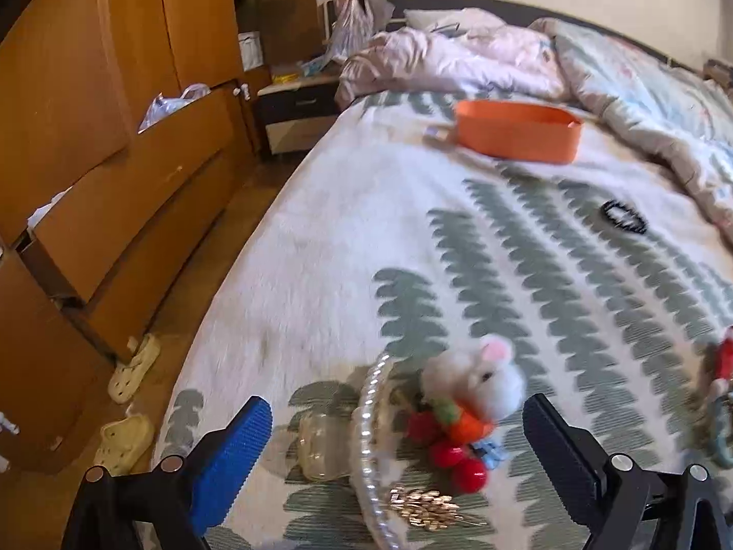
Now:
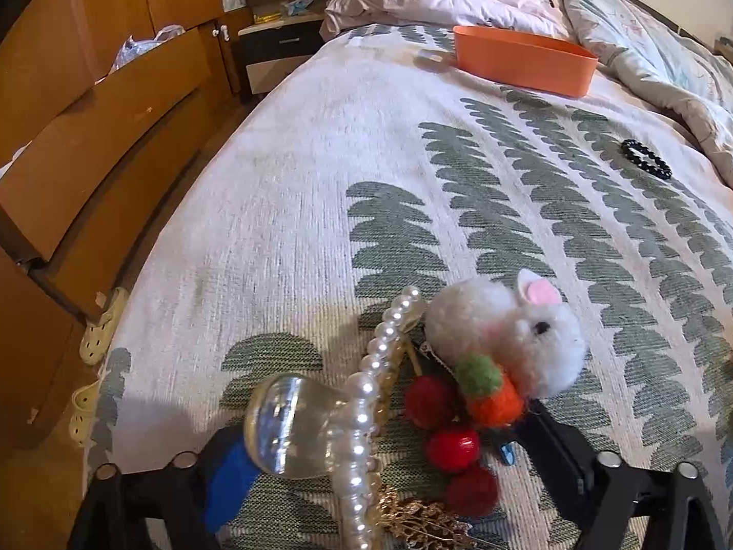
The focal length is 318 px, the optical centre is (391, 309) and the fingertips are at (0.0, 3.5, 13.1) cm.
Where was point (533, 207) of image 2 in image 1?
[517, 280]
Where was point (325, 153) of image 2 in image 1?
[353, 243]
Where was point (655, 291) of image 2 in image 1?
[619, 338]
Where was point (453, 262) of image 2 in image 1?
[452, 330]
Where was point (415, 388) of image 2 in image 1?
[413, 418]
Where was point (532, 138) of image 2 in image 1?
[521, 214]
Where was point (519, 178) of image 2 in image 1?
[507, 255]
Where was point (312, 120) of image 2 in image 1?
[339, 209]
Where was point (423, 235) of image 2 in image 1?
[430, 310]
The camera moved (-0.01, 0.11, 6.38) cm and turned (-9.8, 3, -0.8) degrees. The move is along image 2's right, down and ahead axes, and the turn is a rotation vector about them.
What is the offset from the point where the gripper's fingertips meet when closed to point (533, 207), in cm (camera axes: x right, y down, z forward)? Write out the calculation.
Match in image 1: (517, 280)
Lens distortion: too large to triangulate
Depth by eye ≈ 18.5 cm
Right of the camera ≈ 9.2 cm
Down from the camera ≈ -6.6 cm
From the fingertips = (right, down, depth) - fingertips = (9.2, -6.6, 18.5) - (0.0, 3.5, 13.1) = (9.2, -10.1, 5.4) cm
Between the fingers? no
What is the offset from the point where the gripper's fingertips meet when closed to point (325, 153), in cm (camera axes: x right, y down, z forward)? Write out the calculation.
Match in image 1: (353, 243)
Lens distortion: too large to triangulate
Depth by eye ≈ 20.0 cm
Right of the camera ≈ -4.7 cm
Down from the camera ≈ -10.9 cm
From the fingertips = (right, down, depth) - fingertips = (-4.7, -10.9, 20.0) - (0.0, 3.5, 13.1) = (-4.7, -14.4, 6.9) cm
Between the fingers? no
